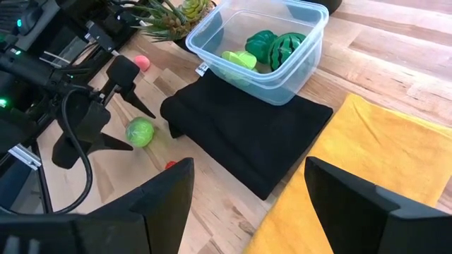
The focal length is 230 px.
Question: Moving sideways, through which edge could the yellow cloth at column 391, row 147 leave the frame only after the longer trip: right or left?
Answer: Left.

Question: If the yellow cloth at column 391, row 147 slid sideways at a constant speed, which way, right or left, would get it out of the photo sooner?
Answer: Right.

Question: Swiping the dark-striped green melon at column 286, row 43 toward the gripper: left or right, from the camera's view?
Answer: Left.

